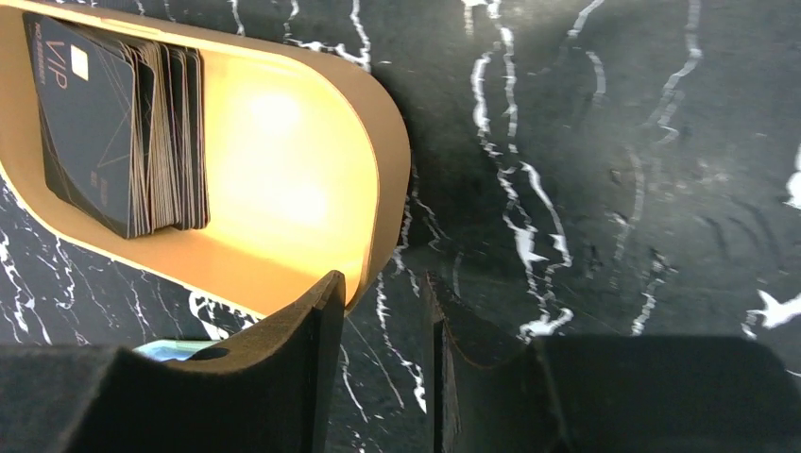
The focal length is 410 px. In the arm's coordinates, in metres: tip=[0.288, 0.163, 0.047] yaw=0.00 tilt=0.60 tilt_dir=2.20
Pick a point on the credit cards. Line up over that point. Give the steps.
Credit cards: pixel (112, 123)
Spot straight below the gripper: (380, 277)
Offset right in the image ≈ -0.110 m
Offset up in the image ≈ 0.052 m
Image right, in the arm's axes = (cos(yaw), sin(yaw)) = (cos(0.00), sin(0.00)) = (1.000, 0.000)
Image up, in the arm's axes = (-sin(yaw), cos(yaw)) = (0.000, 1.000)
Move = offset right × image right + offset up × image up = -0.110 × (1.000, 0.000) + 0.052 × (0.000, 1.000) = (-0.110, 0.052) m
Goal = tip + move = (0.288, 0.163) + (-0.110, 0.052) = (0.178, 0.215) m
Length of the move = √((-0.110)² + 0.052²) = 0.122 m
Already lined up (within 0.02 m)? 0.122 ≥ 0.02, so no
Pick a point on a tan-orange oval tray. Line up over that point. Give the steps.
Tan-orange oval tray: pixel (385, 180)
Spot straight below the gripper: (380, 277)
Offset right in the image ≈ 0.003 m
Offset up in the image ≈ 0.037 m
Image right, in the arm's axes = (cos(yaw), sin(yaw)) = (cos(0.00), sin(0.00)) = (1.000, 0.000)
Image up, in the arm's axes = (-sin(yaw), cos(yaw)) = (0.000, 1.000)
Move = offset right × image right + offset up × image up = 0.003 × (1.000, 0.000) + 0.037 × (0.000, 1.000) = (0.003, 0.037) m
Goal = tip + move = (0.288, 0.163) + (0.003, 0.037) = (0.291, 0.200) m
Length of the move = √(0.003² + 0.037²) = 0.037 m
Already lined up (within 0.02 m)? 0.037 ≥ 0.02, so no
